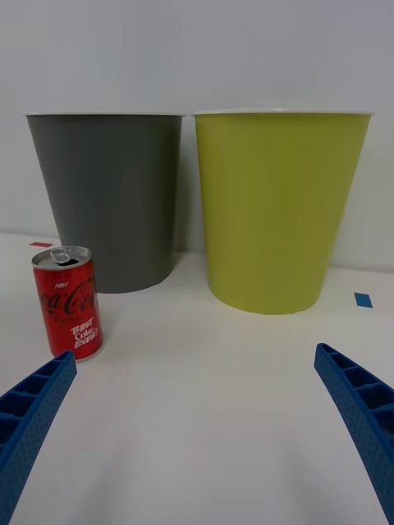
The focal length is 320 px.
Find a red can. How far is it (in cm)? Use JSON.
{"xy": [69, 301], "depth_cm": 28.5}
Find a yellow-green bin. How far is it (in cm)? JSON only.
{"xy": [279, 205], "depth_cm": 33.2}
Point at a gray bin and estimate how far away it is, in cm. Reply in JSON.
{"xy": [107, 197], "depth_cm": 38.1}
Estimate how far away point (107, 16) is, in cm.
46.6
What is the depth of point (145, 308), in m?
0.410
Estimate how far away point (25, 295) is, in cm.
43.7
